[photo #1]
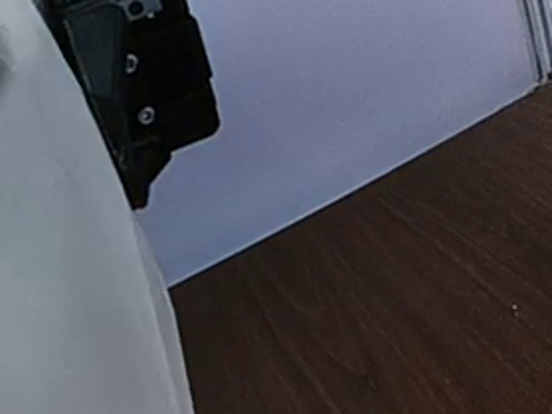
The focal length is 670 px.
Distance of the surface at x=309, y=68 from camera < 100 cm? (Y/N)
Y
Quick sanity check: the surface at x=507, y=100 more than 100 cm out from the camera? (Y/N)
N
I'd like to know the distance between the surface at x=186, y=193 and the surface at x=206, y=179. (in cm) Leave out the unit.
2.7
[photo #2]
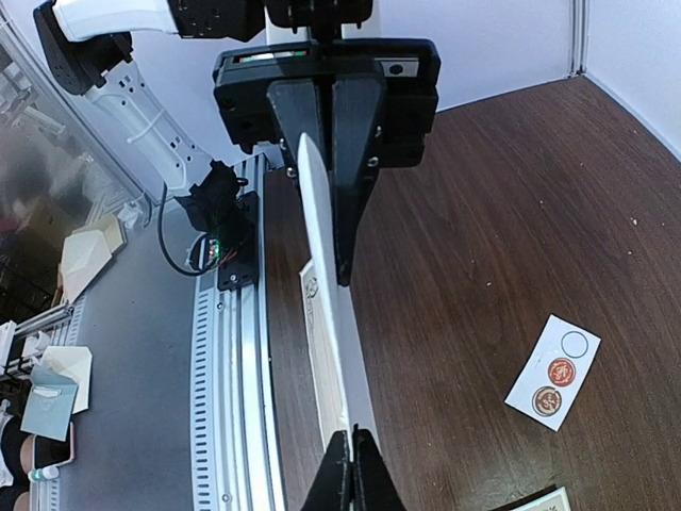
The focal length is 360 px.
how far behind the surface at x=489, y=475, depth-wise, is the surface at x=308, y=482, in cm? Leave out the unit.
4.7
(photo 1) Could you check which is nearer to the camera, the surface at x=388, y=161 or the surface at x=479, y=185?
surface at x=479, y=185
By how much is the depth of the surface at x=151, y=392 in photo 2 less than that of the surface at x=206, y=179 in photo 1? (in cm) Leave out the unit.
29.8
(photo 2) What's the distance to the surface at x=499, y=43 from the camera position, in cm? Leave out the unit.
58.1
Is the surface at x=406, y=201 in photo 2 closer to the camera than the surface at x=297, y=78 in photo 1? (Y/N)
Y
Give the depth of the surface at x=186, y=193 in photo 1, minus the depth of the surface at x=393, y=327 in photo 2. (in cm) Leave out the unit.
33.7
